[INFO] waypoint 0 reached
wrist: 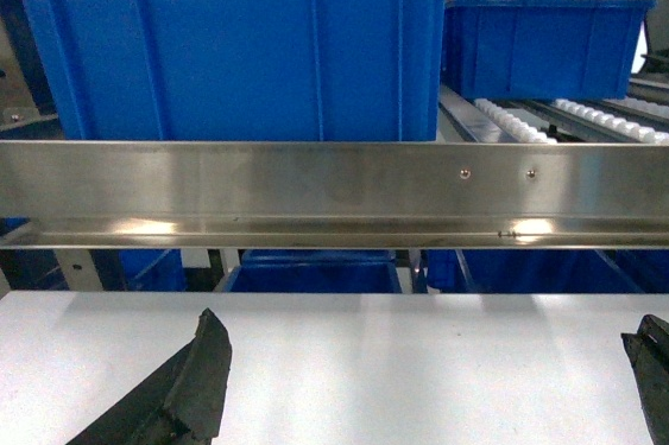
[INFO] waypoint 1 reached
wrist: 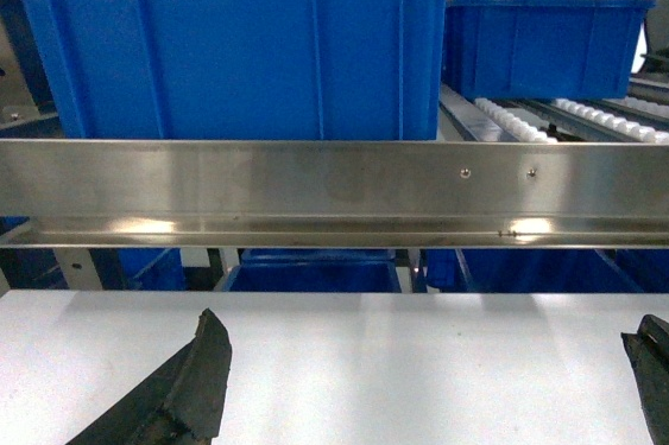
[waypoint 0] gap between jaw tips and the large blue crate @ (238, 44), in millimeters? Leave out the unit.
350

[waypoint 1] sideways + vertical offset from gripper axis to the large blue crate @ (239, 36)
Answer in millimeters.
left 127 and up 11

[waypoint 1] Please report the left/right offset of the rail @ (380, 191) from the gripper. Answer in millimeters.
left 17

